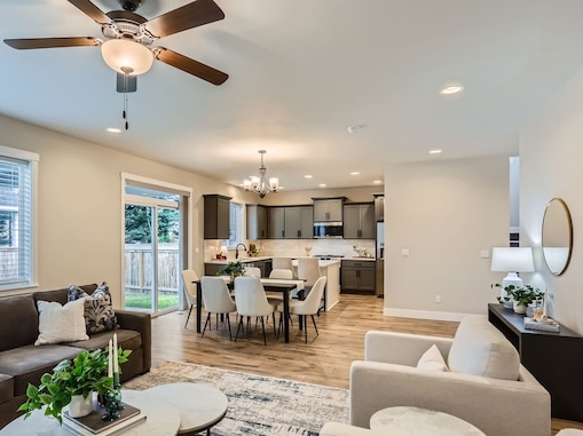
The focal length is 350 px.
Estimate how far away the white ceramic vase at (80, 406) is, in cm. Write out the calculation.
Edge pixels: (67, 405), (93, 405)
Actual size ≈ 12.8 cm
Size in the image = 93 - 67 = 26 px
Depth = focal length * actual size / size in the image = 350 * 12.8 / 26 = 172.3 cm
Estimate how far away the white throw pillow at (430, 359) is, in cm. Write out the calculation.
Edge pixels: (416, 366), (447, 366)
Actual size ≈ 19.9 cm
Size in the image = 447 - 416 = 31 px
Depth = focal length * actual size / size in the image = 350 * 19.9 / 31 = 224.7 cm
